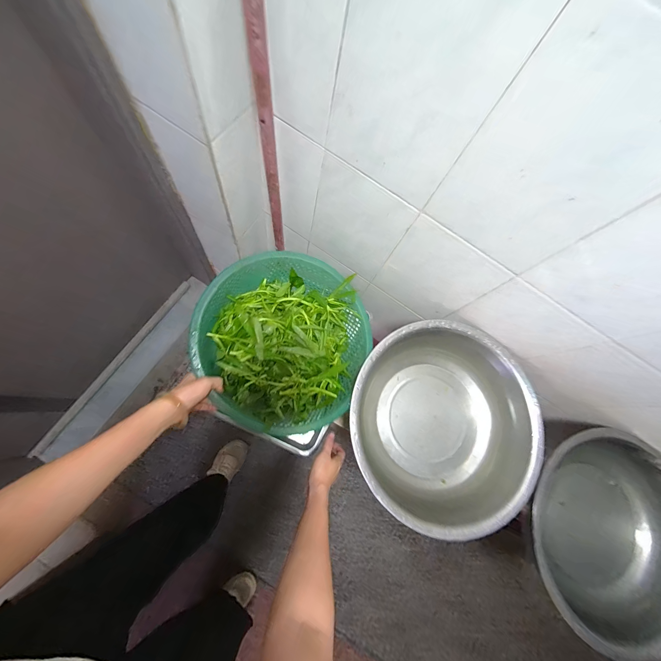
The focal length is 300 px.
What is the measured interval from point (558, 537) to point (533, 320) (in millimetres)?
500

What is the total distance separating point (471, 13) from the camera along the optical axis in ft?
0.929

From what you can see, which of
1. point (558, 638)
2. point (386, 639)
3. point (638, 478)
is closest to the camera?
point (638, 478)

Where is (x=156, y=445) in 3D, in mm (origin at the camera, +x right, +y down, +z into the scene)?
(-595, 395, 1012)

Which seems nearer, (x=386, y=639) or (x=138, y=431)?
(x=138, y=431)

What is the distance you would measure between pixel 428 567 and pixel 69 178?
1592 millimetres

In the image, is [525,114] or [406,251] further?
[406,251]

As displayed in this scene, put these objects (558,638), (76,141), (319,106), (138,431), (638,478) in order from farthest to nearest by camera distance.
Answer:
(558,638), (638,478), (76,141), (319,106), (138,431)

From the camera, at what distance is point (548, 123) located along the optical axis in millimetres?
322

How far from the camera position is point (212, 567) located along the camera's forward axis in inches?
39.56

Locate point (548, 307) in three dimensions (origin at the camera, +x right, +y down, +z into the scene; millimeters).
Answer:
(388, -41, 526)

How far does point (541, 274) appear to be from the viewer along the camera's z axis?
47.6cm

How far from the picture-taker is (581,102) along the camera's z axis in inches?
11.56

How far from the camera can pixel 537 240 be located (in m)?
0.437

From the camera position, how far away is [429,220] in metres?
0.513

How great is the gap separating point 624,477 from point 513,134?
828mm

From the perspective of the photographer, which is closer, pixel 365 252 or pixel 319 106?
pixel 319 106

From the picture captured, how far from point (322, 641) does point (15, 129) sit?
0.857 m

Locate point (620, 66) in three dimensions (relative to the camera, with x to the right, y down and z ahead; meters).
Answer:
(0.257, -0.233, 0.261)

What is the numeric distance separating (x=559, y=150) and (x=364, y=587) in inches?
53.65

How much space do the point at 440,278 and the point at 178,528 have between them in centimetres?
92.0

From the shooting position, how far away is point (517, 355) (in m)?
0.679

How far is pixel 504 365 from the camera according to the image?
2.248 feet
